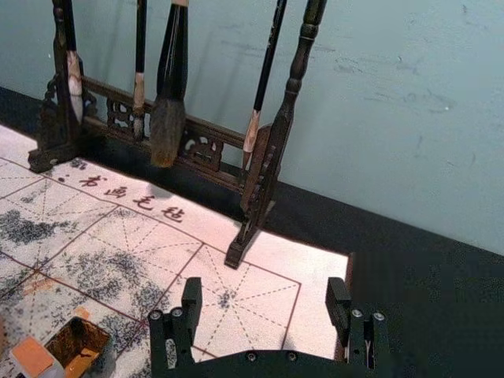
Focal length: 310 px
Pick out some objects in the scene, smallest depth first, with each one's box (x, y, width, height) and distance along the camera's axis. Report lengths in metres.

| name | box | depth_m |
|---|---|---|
| calligraphy brush | [243, 0, 44, 169] | 0.265 |
| calligraphy brush | [150, 0, 38, 167] | 0.271 |
| white calligraphy felt mat | [0, 126, 347, 251] | 0.276 |
| calligraphy brush | [133, 0, 14, 140] | 0.287 |
| calligraphy brush | [62, 0, 21, 124] | 0.310 |
| dark wooden brush stand | [28, 0, 298, 269] | 0.357 |

